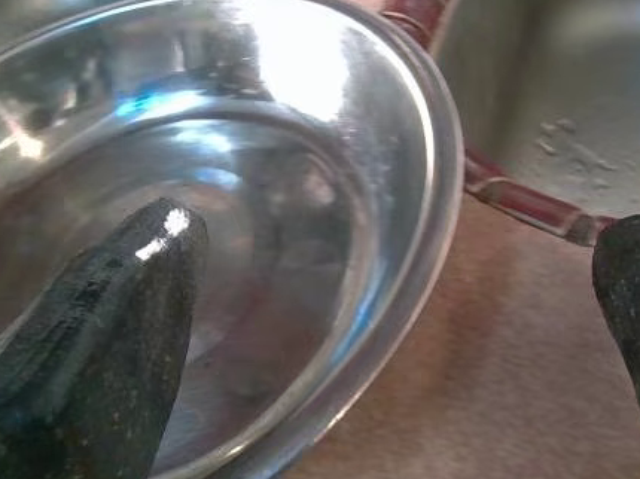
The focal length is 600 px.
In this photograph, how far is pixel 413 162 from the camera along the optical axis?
112 mm

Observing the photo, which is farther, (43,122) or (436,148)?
(43,122)

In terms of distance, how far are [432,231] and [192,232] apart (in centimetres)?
3.9

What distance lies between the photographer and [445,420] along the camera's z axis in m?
0.10

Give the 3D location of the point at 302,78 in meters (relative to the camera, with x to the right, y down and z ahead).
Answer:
(-0.004, -0.042, 0.155)

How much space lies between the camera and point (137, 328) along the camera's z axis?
7.6 centimetres

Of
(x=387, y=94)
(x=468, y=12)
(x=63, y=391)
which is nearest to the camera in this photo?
(x=63, y=391)

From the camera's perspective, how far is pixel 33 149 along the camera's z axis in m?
0.17

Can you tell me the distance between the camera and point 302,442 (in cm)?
7.7

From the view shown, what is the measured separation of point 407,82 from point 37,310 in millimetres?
85

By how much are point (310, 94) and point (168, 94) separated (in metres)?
0.05

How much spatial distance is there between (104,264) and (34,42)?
0.12 metres

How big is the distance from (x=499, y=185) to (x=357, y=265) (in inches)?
1.70

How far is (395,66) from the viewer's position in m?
0.13

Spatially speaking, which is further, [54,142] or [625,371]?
[54,142]

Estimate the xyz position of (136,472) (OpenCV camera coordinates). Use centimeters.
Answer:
(-2.2, 2.8, 7.6)

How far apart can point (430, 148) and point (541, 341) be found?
1.56 inches

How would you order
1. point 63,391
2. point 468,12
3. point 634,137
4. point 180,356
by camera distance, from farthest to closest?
point 634,137 → point 468,12 → point 180,356 → point 63,391

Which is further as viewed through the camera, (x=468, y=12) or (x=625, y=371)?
(x=468, y=12)

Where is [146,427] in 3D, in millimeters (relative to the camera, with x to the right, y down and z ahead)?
(-22, 24, 79)

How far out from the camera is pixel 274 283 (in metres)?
0.14

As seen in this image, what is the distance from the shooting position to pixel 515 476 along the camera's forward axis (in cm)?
9.4

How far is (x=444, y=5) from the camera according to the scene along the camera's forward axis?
0.19m
